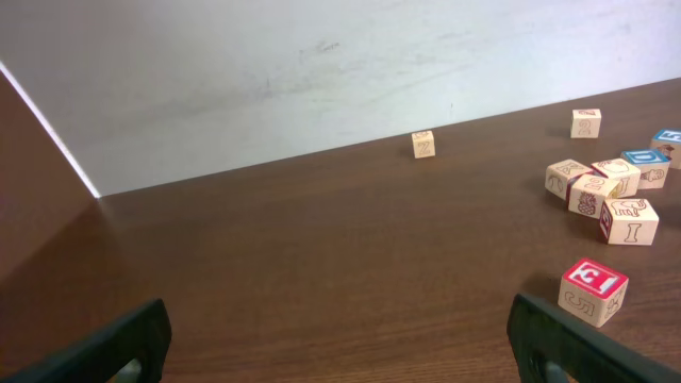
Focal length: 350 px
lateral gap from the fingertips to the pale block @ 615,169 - 27.0 cm to the right
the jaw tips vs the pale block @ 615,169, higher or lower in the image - lower
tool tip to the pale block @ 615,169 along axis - 24.2 cm
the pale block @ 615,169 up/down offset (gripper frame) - 5.6 cm down
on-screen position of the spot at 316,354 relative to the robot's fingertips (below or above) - below
